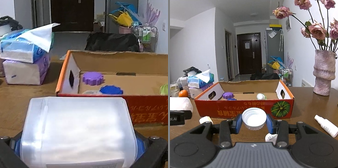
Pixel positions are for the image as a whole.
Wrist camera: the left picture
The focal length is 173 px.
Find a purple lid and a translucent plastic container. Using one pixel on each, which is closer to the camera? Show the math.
Purple lid: pixel (93, 78), depth ≈ 42.7 cm
Translucent plastic container: pixel (77, 135), depth ≈ 11.2 cm
Depths: 11.2 < 42.7
Closer to the camera: translucent plastic container
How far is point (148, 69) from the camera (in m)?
0.475
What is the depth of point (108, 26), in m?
2.862
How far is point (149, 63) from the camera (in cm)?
46.6
